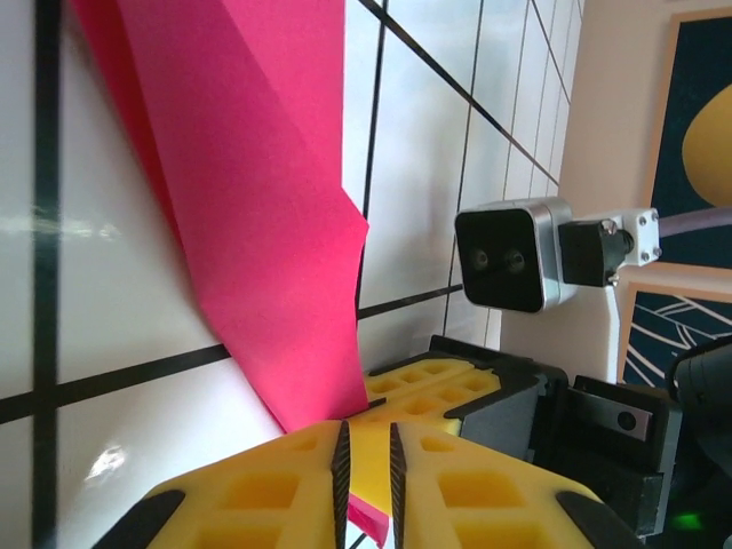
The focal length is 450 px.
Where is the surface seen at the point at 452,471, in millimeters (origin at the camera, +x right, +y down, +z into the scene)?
(14, 30, 71)

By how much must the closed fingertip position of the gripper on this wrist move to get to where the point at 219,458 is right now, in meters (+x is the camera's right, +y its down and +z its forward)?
(-0.037, 0.010, 0.017)

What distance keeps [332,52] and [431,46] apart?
0.277 feet

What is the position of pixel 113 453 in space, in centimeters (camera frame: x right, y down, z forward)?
(-4.8, 3.4, 8.5)

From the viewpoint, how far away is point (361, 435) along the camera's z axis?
13.0cm

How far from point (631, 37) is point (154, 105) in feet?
2.311

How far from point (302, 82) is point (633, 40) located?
66.2 cm

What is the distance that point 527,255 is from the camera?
6.53 inches

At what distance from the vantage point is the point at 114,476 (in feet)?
0.283

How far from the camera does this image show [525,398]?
14.5 cm

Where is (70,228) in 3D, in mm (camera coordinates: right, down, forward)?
(-48, -8, 73)

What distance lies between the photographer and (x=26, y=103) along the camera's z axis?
6.5 centimetres

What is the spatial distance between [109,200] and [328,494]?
0.061m

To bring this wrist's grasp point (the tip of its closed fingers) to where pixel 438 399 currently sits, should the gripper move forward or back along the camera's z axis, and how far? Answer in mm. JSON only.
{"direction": "forward", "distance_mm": 50}

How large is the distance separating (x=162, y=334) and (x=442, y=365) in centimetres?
11.0

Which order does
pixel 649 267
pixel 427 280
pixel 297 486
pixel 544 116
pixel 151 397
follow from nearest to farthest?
pixel 297 486 → pixel 151 397 → pixel 427 280 → pixel 544 116 → pixel 649 267

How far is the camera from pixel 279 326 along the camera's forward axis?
0.113 meters

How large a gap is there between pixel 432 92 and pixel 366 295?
9.3 cm

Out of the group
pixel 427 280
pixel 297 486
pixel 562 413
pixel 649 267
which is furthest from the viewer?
pixel 649 267

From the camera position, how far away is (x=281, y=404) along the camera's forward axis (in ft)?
0.401

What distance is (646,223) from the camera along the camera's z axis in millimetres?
167

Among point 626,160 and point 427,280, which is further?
point 626,160

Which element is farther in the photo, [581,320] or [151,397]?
[581,320]

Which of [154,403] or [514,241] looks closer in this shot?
[154,403]

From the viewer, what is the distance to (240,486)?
71mm

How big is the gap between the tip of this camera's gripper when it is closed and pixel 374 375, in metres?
0.075

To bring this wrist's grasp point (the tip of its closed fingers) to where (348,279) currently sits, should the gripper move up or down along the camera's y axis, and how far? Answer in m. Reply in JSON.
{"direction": "up", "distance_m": 0.034}
